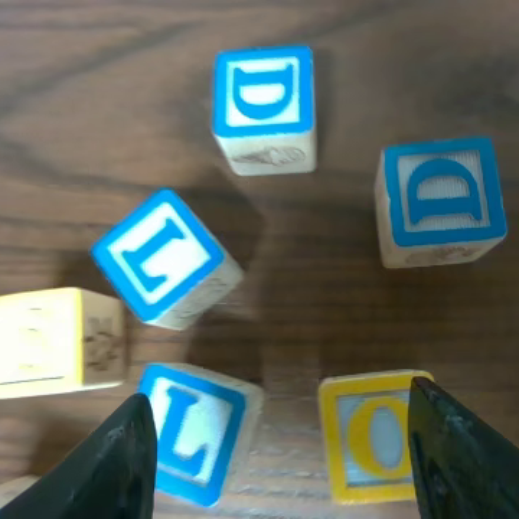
Prompt: how much to nudge the hand left or right for the yellow block at 356,397
(in mm) Format: JSON Positive means left.
Response: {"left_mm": -23}

Prompt: How far must the end effector move forward until its tips are level with the yellow block at 356,397? (in mm) Format: JSON
Response: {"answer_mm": 23}

